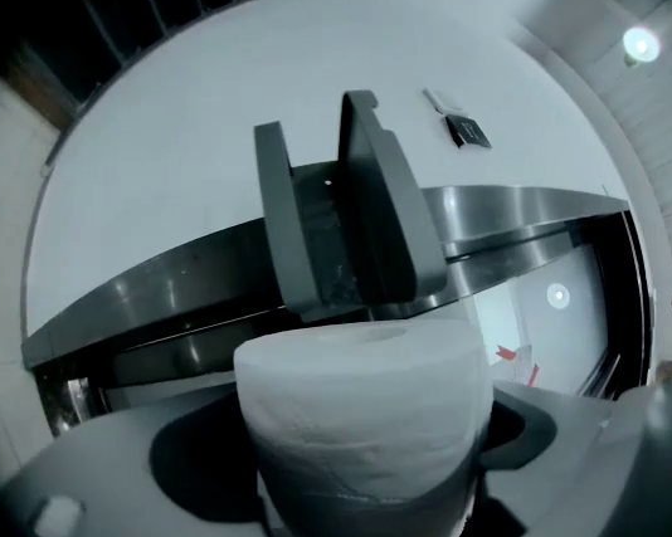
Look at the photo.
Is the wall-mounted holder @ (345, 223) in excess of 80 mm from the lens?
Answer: Yes
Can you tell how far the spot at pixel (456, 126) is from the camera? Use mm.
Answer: ~290 mm
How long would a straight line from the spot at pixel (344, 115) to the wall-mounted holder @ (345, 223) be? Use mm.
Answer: ~96 mm
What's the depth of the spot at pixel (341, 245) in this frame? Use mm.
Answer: ~179 mm
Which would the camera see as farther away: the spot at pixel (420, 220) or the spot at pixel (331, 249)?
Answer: The spot at pixel (331, 249)
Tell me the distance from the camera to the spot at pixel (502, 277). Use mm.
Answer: ~414 mm
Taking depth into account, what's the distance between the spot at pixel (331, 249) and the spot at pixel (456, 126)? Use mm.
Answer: ~381 mm
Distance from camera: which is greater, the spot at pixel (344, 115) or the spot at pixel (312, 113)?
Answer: The spot at pixel (312, 113)
